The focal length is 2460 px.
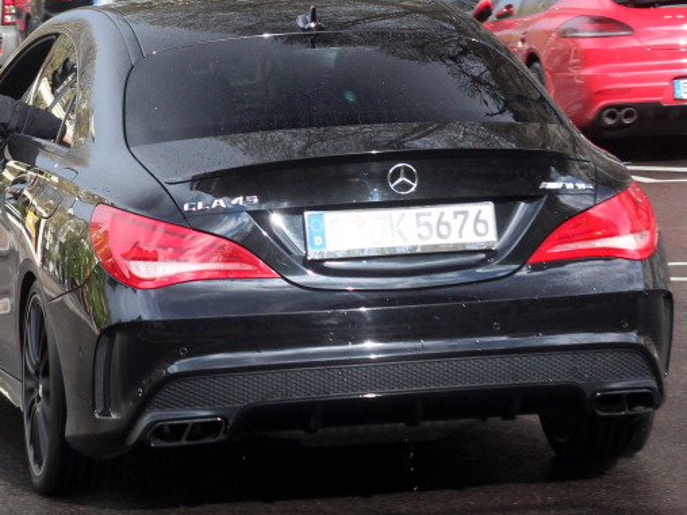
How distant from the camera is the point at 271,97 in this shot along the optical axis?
6690 millimetres

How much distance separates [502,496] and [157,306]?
1188 mm

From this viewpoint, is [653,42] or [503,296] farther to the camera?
[653,42]

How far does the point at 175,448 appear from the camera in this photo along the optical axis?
7.45 m

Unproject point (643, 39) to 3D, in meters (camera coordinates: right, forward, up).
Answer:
(1.97, 16.19, 1.43)

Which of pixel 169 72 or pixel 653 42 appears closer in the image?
pixel 169 72

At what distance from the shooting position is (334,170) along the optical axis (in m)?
6.26

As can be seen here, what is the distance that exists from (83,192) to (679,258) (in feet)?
18.4

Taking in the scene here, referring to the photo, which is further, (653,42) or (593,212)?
(653,42)

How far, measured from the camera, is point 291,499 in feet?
22.3

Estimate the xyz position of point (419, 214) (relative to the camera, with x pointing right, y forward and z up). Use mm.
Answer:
(195, 6280, 111)

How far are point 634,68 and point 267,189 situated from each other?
10172 mm

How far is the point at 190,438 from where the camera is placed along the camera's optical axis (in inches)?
247

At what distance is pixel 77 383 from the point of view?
6413mm

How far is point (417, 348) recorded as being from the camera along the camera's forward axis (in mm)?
6208

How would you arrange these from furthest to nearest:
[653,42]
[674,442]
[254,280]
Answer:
1. [653,42]
2. [674,442]
3. [254,280]

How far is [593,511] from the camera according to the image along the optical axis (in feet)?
21.3

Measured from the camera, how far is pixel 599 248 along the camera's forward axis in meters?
6.41

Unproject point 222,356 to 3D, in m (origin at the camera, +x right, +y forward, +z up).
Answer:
(-0.30, 6.17, -0.25)

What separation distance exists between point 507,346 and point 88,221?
3.72 feet

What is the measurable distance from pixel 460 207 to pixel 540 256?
244 millimetres

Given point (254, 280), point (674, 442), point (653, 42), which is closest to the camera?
point (254, 280)

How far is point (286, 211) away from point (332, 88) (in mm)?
628
